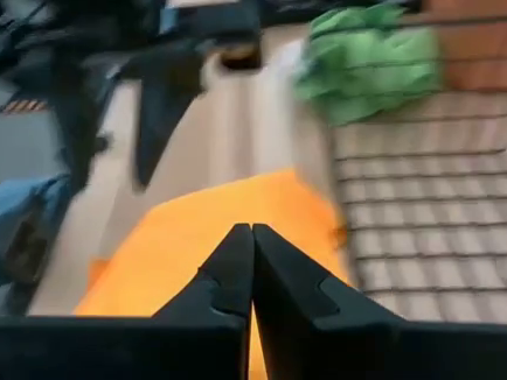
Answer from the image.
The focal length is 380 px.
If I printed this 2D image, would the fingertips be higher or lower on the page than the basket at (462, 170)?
The fingertips are lower in the 2D image.
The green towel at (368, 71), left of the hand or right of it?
Hmm, right.
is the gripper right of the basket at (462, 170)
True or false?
false
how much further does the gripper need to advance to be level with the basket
22.8 centimeters ahead.
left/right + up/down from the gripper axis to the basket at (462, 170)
It's 21.2 centimeters right and 6.4 centimeters down in the gripper's frame.
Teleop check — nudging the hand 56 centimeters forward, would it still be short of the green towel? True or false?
false
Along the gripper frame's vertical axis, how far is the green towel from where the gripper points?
1.5 centimeters up relative to the gripper axis.
